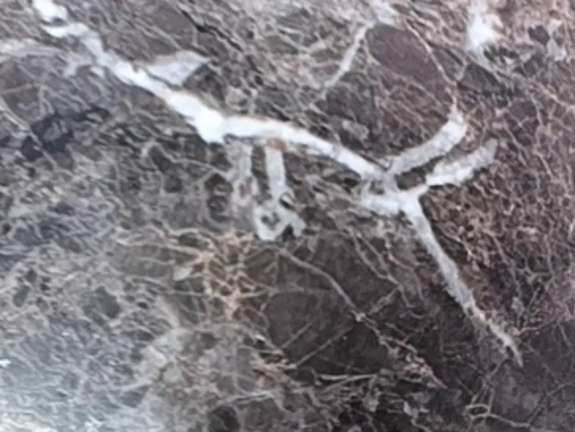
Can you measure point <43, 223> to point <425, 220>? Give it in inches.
3.5 inches
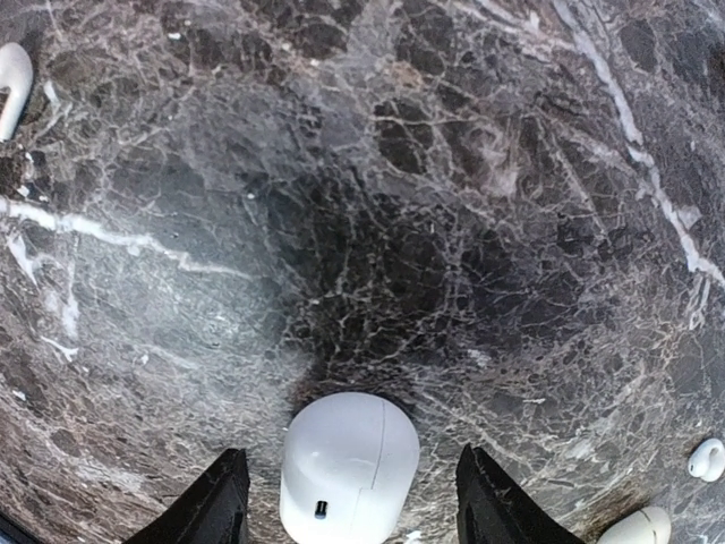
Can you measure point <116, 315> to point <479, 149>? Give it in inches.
4.6 inches
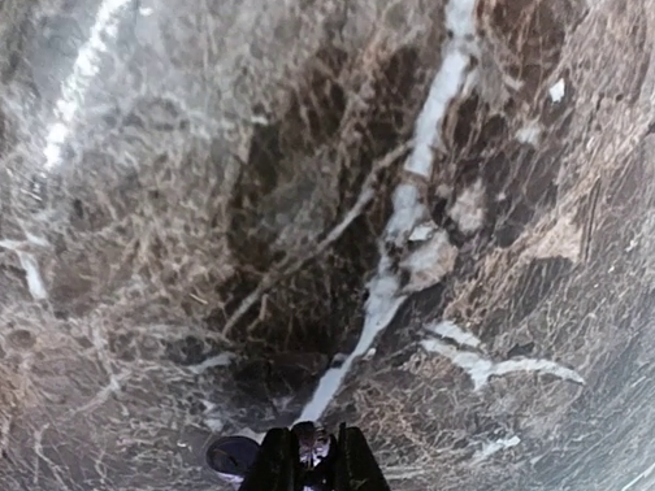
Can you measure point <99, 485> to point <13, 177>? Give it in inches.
4.0 inches
